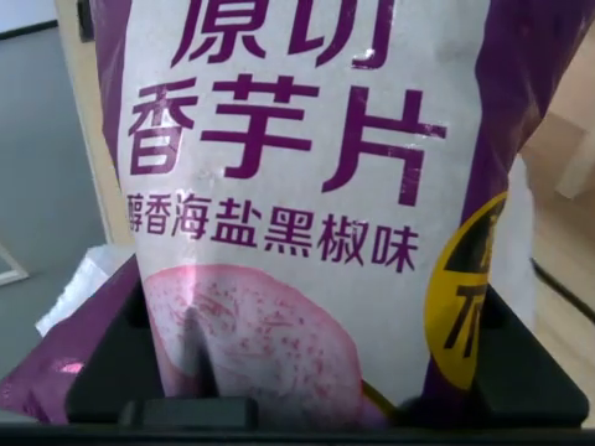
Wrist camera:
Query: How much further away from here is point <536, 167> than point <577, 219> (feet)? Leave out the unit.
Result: 0.2
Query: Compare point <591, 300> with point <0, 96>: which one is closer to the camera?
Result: point <591, 300>
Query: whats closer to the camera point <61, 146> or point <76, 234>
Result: point <76, 234>
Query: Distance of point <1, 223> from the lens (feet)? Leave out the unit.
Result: 5.4
